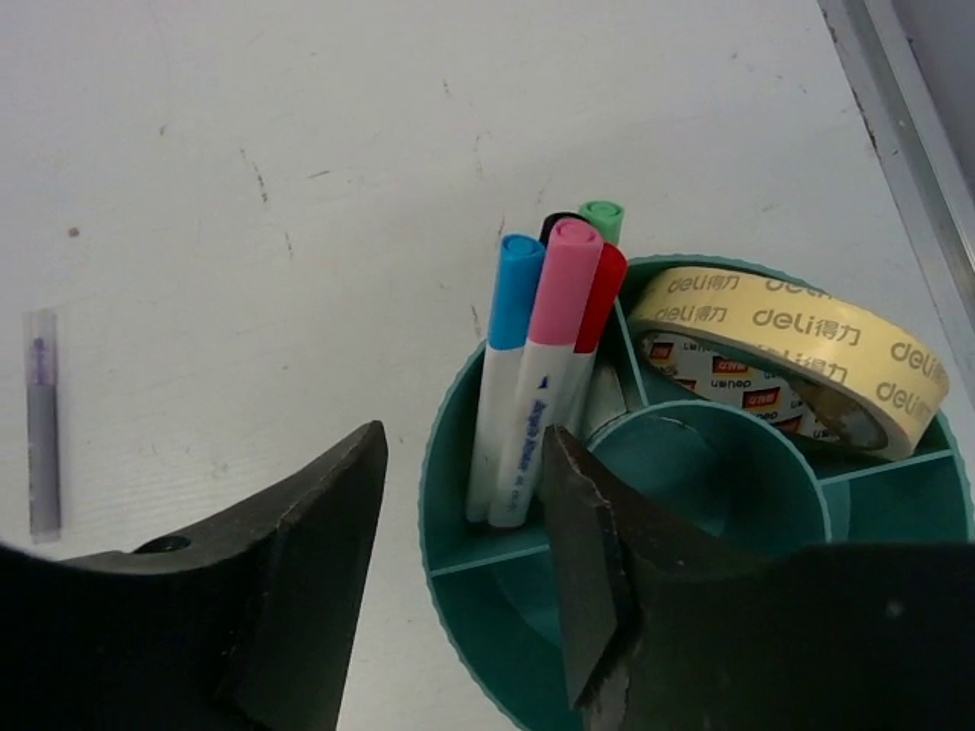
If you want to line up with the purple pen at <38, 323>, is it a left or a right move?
left
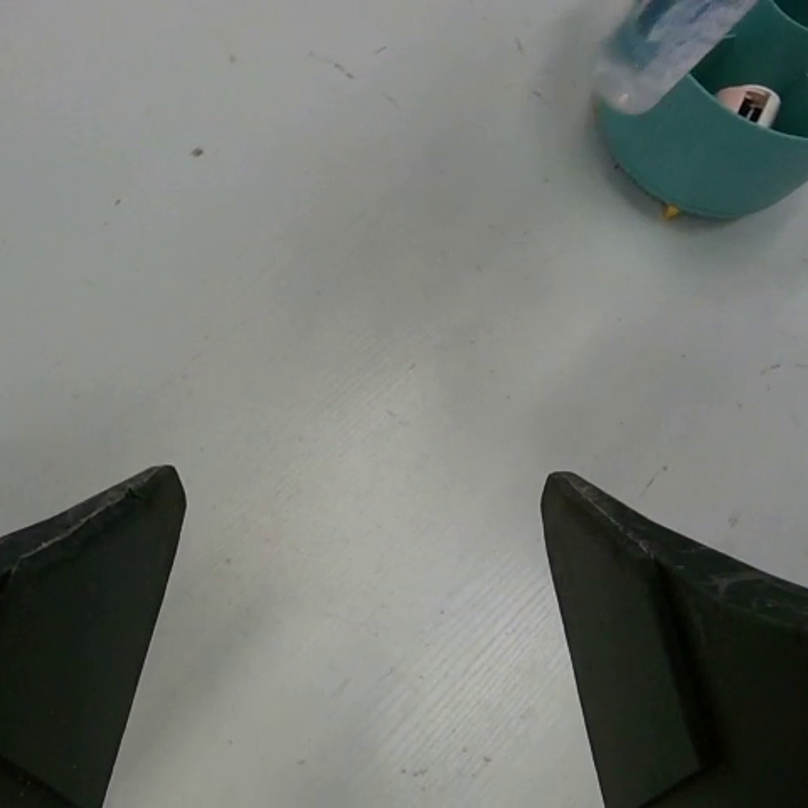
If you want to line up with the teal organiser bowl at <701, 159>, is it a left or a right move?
right
